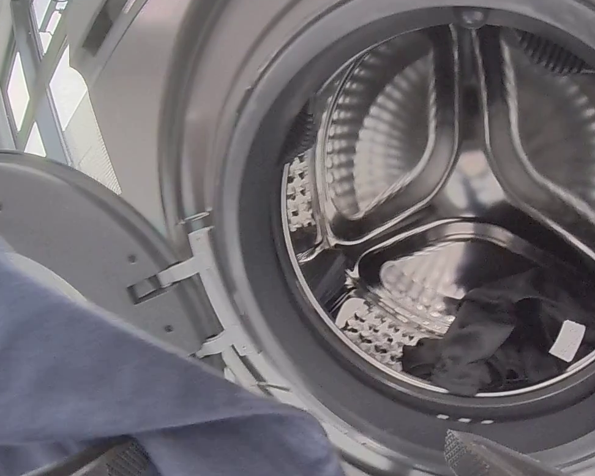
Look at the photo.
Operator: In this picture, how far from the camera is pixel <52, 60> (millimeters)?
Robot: 1796 mm
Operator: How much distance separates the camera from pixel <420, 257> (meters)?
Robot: 0.471 m
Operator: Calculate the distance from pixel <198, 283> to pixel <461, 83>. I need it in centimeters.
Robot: 38.2 cm
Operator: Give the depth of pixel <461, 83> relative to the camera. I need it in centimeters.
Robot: 35.2 cm
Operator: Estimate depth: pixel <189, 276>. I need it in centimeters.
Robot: 27.0 cm
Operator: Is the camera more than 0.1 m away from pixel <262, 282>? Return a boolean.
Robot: true
